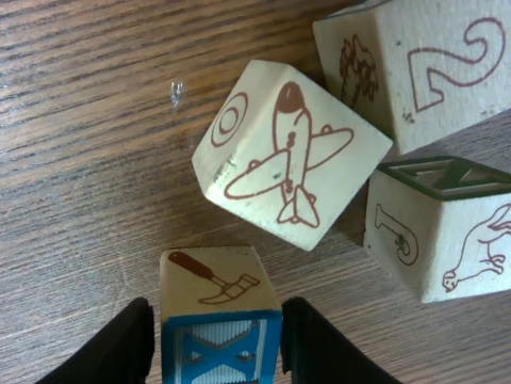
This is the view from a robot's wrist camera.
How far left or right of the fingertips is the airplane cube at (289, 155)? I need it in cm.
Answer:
1.4 centimeters to the right
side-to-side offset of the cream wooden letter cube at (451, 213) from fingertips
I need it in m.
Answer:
0.055 meters to the right
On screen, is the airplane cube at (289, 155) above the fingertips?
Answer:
yes
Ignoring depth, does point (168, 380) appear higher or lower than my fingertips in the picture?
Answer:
lower
